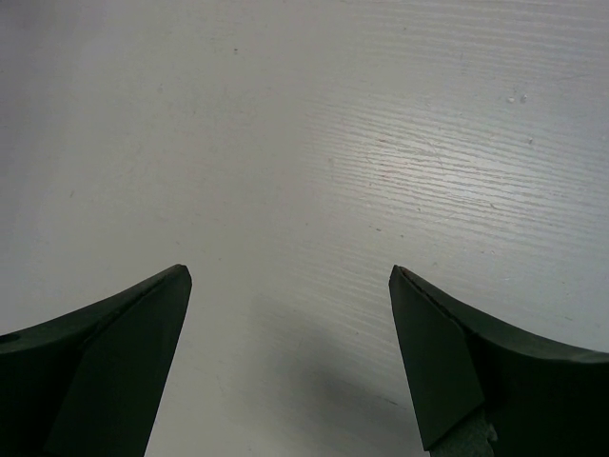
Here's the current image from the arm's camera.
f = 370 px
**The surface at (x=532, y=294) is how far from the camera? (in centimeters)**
18.3

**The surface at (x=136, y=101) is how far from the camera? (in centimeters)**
29.6

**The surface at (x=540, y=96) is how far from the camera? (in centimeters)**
18.8

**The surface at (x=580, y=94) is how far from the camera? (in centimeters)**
18.1

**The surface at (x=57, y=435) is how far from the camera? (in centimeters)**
7.3

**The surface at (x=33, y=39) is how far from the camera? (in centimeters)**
35.4

